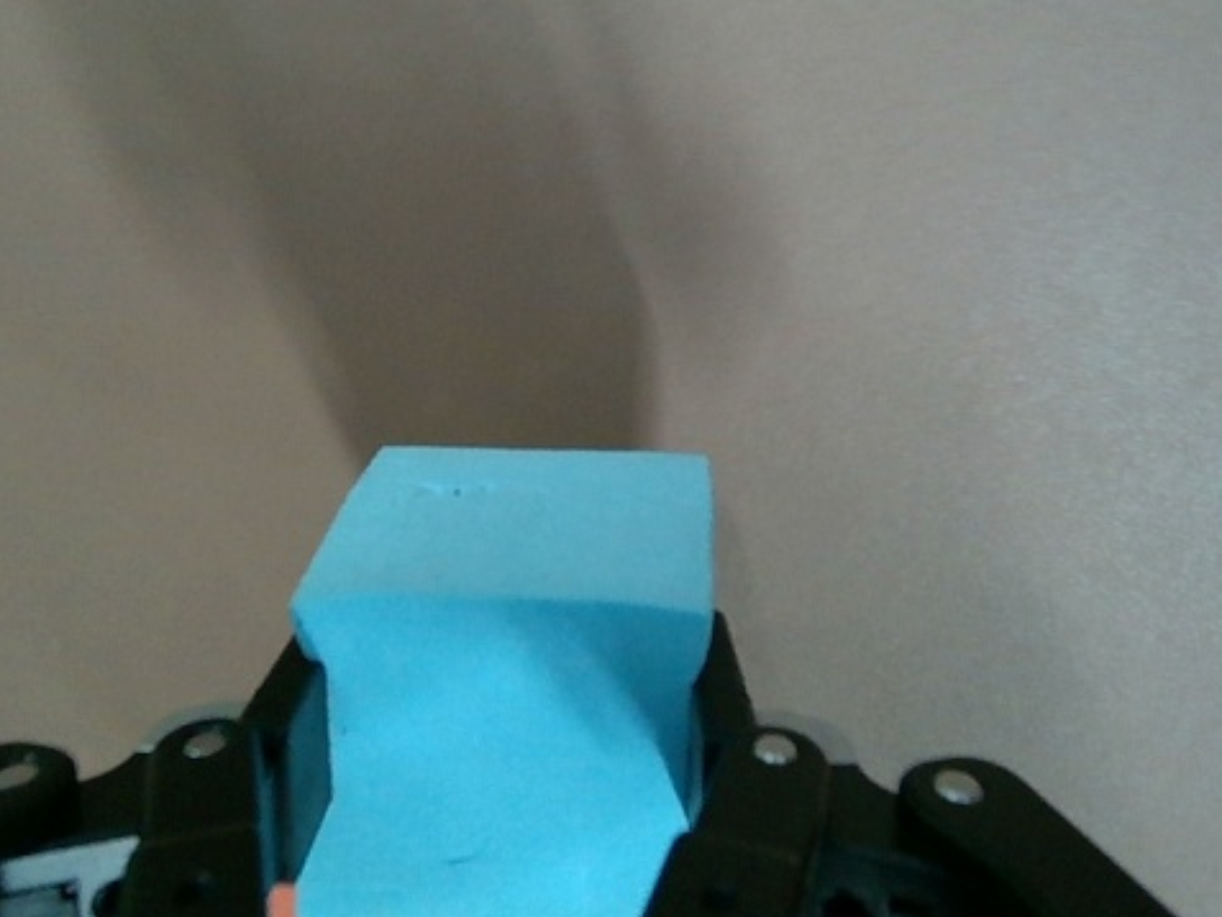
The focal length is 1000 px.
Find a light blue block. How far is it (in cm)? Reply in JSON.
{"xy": [505, 605], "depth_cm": 13.0}
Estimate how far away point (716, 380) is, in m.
0.217
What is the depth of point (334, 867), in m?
0.139
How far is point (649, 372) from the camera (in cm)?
22.0
